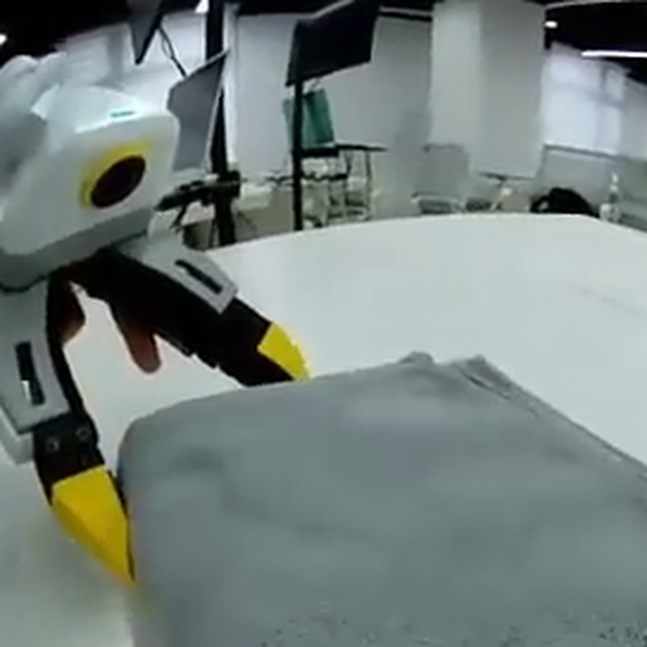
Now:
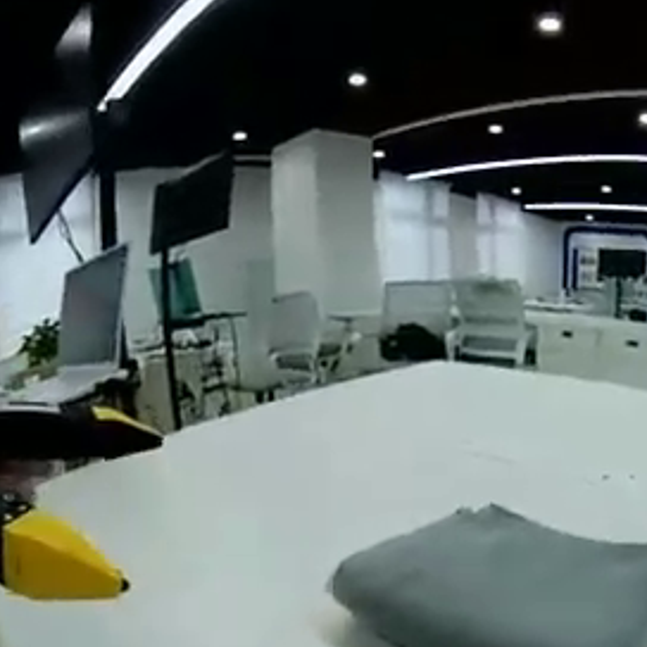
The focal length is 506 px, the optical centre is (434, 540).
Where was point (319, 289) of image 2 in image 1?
[473, 143]
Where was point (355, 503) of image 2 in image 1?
[417, 312]
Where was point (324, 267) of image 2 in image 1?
[480, 123]
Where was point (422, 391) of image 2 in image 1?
[552, 233]
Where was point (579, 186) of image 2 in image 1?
out of view
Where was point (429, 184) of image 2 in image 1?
[605, 64]
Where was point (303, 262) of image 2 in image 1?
[458, 117]
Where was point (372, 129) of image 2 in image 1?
out of view
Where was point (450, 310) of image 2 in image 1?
[610, 185]
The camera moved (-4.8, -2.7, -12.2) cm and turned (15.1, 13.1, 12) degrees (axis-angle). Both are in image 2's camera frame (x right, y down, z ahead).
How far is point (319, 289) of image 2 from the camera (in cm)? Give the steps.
In image 1: (473, 143)
Lens distortion: too large to triangulate
Estimated depth: about 400.0 cm
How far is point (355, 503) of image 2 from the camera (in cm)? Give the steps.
In image 1: (417, 312)
Lens distortion: too large to triangulate
Estimated depth: about 51.9 cm
